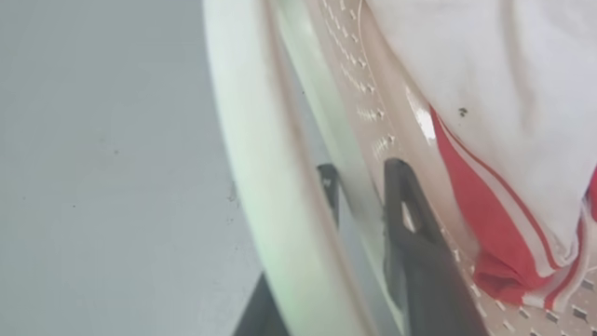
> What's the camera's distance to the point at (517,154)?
8.1 in.
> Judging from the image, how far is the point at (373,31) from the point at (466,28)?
Estimated: 2.1 in.
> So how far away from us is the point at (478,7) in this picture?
7.9 in.
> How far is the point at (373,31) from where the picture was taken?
I'd say 9.5 in.
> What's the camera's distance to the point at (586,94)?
I'd say 7.1 in.
